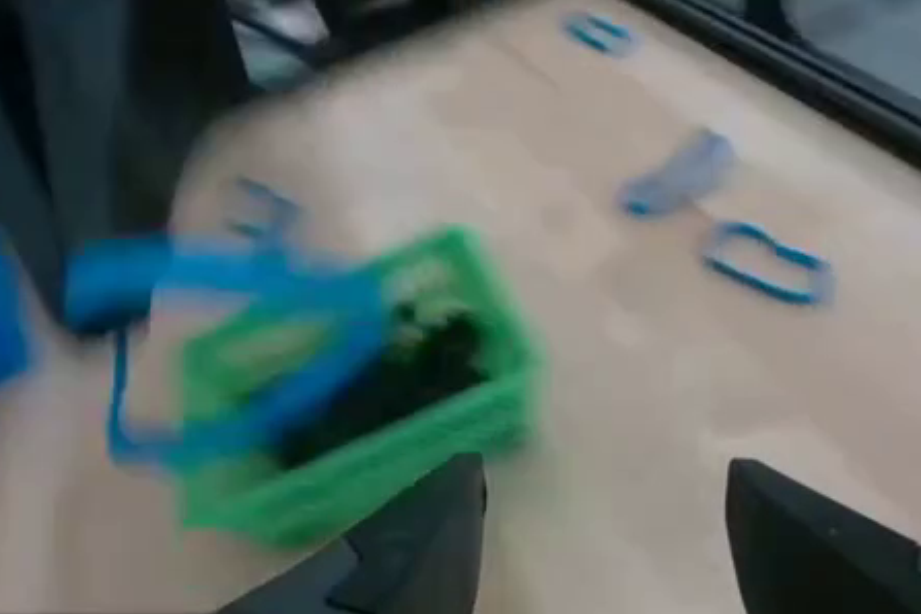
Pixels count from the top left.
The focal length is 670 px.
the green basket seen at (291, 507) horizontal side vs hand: Left.
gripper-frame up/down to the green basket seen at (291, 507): Down 86 mm.
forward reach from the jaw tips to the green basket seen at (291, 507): 126 mm.
